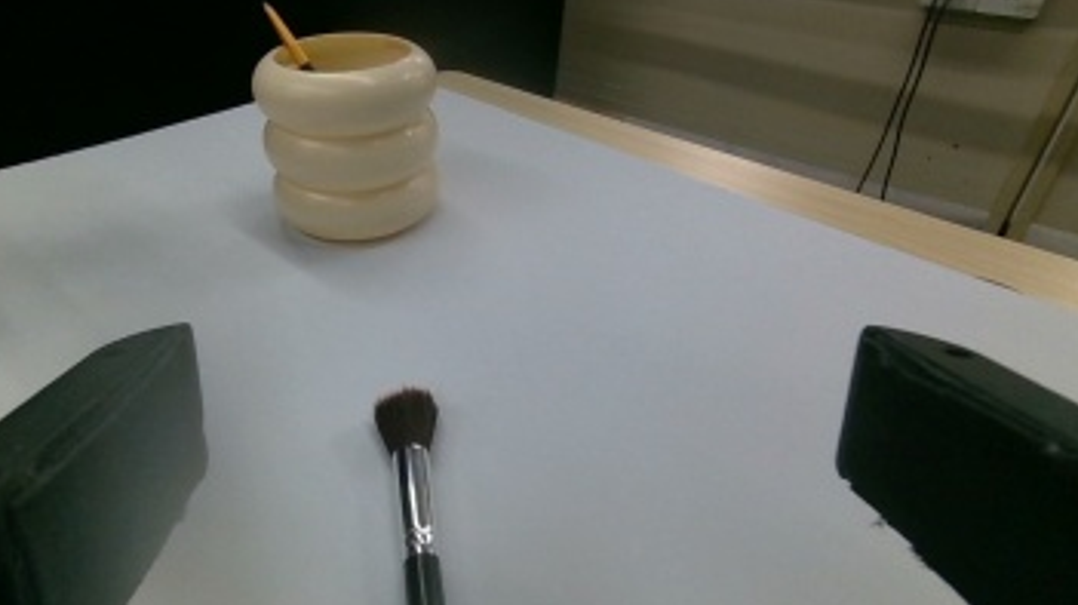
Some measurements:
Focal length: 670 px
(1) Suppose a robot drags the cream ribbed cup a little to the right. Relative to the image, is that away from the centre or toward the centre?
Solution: toward the centre
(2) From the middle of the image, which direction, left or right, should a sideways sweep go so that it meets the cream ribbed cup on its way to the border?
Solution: left
